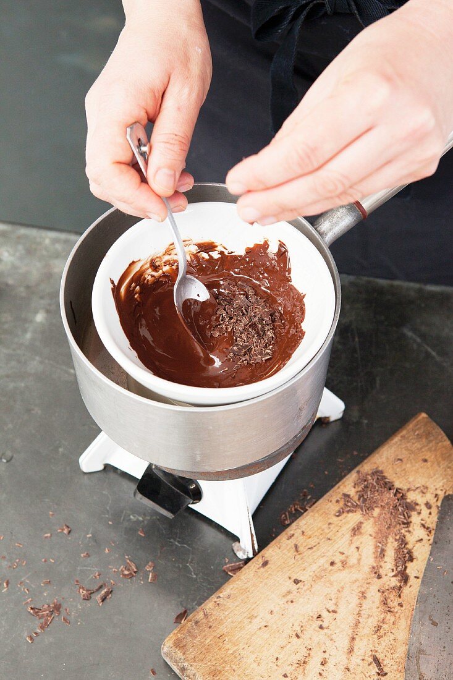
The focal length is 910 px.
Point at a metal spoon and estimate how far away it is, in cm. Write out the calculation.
Pixel: (183, 278)
Edges: (134, 123), (185, 325)
Span in the image = √((185 - 134)² + (325 - 123)²) = 208 px
Physical span ≈ 12.1 cm
Distance = focal length · physical span / span in the image = 910 · 12.1 / 208 = 52.9 cm
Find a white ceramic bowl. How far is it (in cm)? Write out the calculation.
Pixel: (235, 240)
Edges: (92, 298), (332, 290)
Span in the image = √((332 - 92)² + (298 - 290)²) = 240 px
Physical span ≈ 13.9 cm
Distance = focal length · physical span / span in the image = 910 · 13.9 / 240 = 52.7 cm
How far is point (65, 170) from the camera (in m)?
0.792
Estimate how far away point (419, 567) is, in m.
0.569
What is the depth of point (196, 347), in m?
0.534
